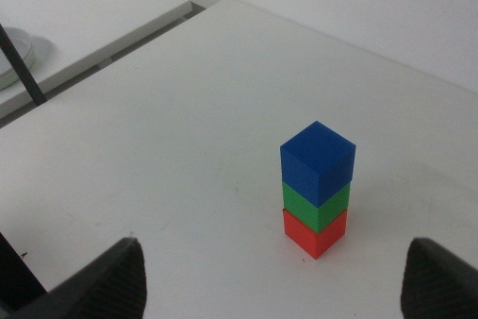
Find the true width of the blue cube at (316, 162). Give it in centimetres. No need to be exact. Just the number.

7

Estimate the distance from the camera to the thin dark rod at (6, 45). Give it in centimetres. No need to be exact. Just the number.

64

